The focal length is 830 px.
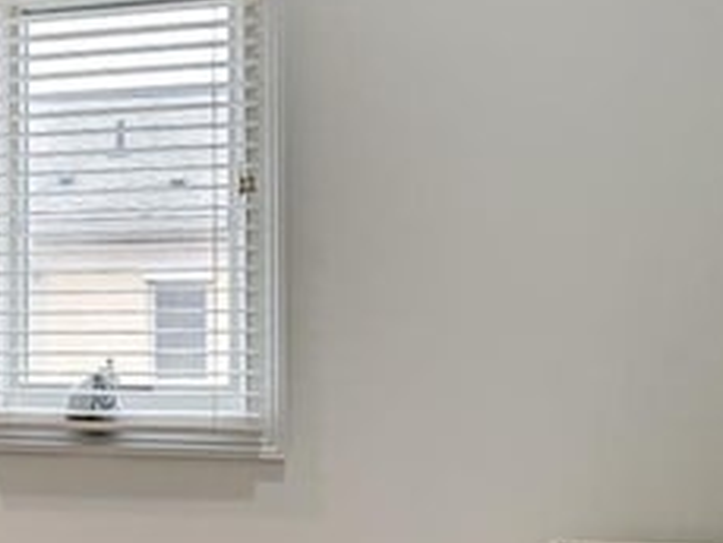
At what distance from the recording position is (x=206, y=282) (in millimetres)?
1711

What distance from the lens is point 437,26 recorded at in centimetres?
179

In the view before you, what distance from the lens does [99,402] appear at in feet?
5.43

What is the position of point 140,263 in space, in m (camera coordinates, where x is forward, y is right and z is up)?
(1.71, -0.47, 0.02)

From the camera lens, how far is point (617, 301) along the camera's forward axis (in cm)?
179

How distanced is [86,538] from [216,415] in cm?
39

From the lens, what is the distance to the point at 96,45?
5.65 ft

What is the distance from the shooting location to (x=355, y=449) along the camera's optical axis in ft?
5.62

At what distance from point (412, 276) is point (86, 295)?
2.19 ft

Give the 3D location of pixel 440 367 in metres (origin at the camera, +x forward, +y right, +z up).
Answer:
(1.74, 0.13, -0.19)

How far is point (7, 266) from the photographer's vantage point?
168 centimetres

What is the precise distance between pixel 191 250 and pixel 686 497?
1.05 m

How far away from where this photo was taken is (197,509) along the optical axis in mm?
1674

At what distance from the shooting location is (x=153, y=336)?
5.54ft

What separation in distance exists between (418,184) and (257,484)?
683 millimetres

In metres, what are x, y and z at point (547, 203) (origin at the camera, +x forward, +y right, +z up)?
(1.79, 0.33, 0.12)

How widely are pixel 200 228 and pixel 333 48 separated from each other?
45 cm

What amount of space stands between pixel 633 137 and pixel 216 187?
2.61ft
